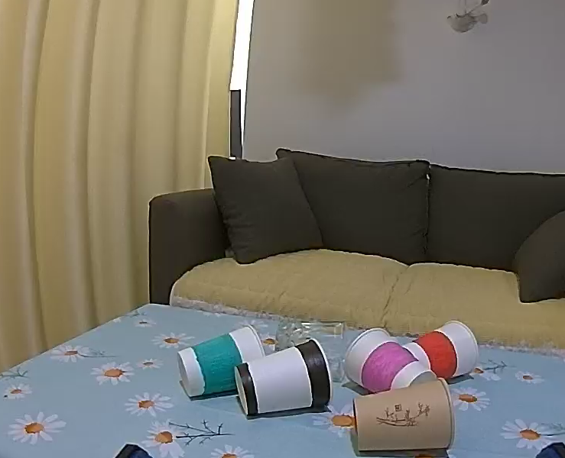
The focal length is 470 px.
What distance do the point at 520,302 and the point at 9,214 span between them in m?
1.239

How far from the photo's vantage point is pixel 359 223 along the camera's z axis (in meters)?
1.532

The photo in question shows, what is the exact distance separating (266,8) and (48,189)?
3.945 ft

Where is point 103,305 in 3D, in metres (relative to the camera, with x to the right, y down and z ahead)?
(-0.551, 0.214, 1.352)

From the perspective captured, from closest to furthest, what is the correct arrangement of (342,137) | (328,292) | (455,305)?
(455,305), (328,292), (342,137)

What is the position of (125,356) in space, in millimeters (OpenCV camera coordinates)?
(-224, 170, 615)

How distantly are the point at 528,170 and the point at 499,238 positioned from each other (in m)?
0.346

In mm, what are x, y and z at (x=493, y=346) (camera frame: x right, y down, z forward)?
(457, 244, 921)

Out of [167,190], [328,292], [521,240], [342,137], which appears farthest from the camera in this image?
[342,137]

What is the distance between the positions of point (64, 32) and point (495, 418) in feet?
4.206

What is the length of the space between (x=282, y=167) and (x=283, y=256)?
0.322m

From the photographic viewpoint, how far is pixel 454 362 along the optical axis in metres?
0.527

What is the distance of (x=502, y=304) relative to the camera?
3.240ft

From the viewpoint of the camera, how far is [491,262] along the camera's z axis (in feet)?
4.493

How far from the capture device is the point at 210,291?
117.1 centimetres

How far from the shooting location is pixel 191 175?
70.29 inches

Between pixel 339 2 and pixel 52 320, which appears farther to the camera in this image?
pixel 339 2

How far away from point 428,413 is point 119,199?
1.211 metres

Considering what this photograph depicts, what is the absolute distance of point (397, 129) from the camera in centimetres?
167.8

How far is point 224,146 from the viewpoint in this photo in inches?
78.18

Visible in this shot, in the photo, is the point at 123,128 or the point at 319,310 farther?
the point at 123,128

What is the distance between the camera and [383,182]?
152.5cm
